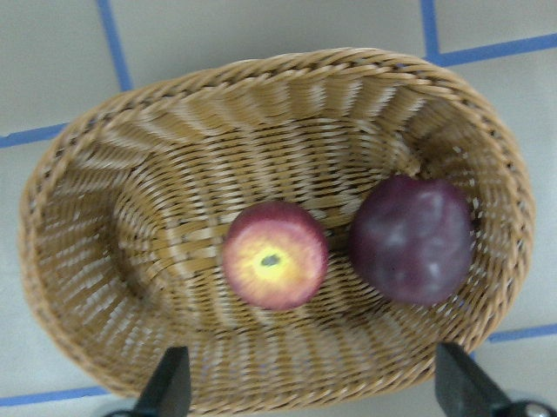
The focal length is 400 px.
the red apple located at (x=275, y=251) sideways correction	left by 0.015 meters
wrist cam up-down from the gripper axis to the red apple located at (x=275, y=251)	up by 0.020 meters
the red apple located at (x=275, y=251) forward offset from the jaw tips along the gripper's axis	0.096 meters
